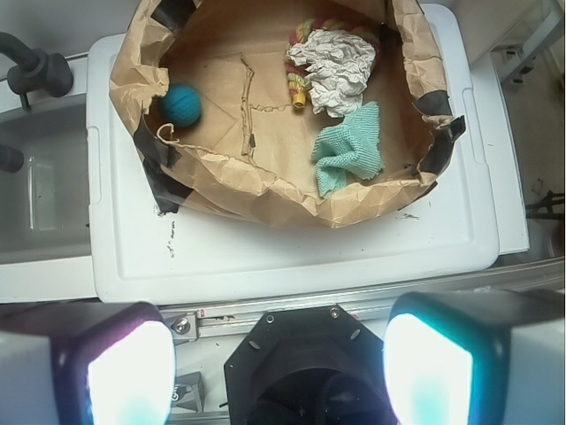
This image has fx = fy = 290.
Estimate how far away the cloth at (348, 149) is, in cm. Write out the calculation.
Real span ≈ 5.4 cm
Edge pixels: (339, 124), (359, 178)
Span in the image = √((359 − 339)² + (178 − 124)²) = 58 px
Distance from the camera = focal length × real span ÷ span in the image = 290 × 5.4 ÷ 58 = 27.0 cm
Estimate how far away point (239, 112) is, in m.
0.303
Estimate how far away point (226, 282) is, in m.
0.291
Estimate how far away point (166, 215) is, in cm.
29.7
